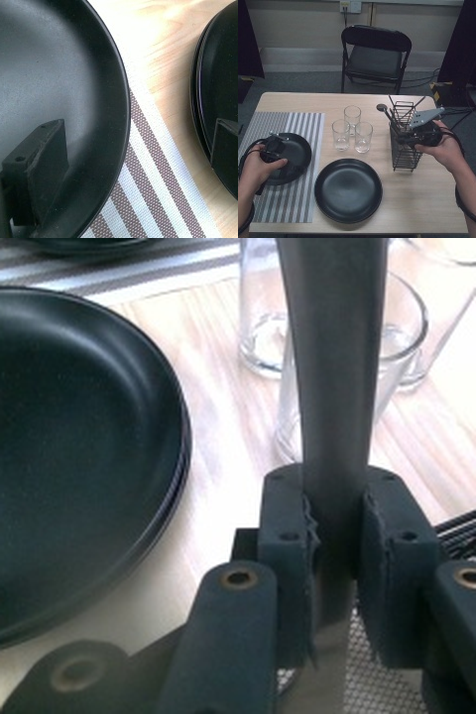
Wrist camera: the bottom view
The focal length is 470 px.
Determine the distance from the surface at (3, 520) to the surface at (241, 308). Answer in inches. Around 7.0 in.
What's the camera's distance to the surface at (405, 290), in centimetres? Around 21.2 cm.
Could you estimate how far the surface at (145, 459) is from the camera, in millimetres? Around 264 mm.
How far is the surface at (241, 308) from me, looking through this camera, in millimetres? Around 289 mm.
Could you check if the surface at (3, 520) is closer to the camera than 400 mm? Yes.
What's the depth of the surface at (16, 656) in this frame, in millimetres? Around 239 mm.
